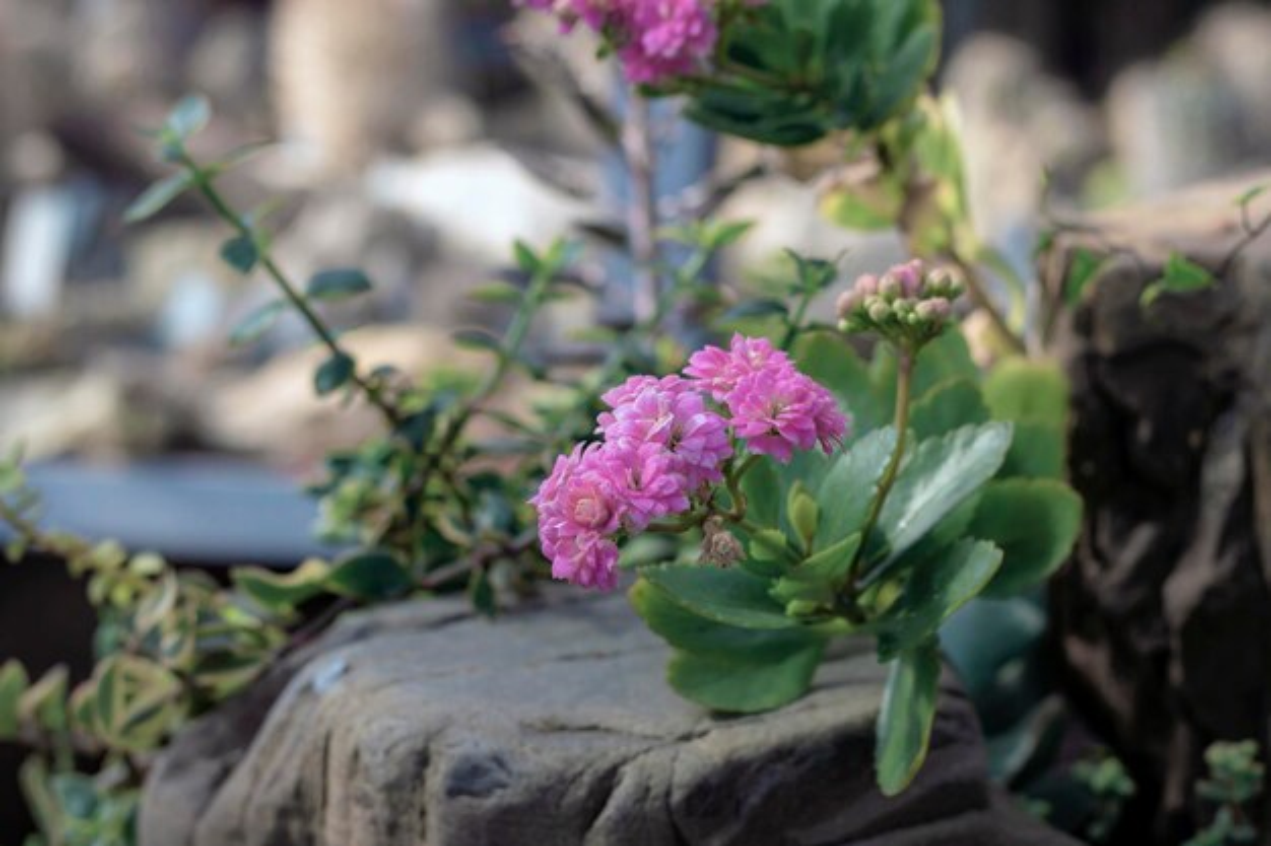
the green leaf at (729, 656) depth estimate (centimetres): 90
the pink flower cluster at (677, 449) to the green leaf at (729, 656) dist (centimetres): 14
the flower stem at (892, 465) z-depth (centimetres): 85
straight-line distance the flower stem at (892, 465) to the trailing plant stem at (287, 287) (centimetres): 30
straight-line distance the spot at pixel (472, 502) to the flowering plant at (823, 502) (centimetres): 25
the flowering plant at (823, 502) range from camera (centimetres): 88
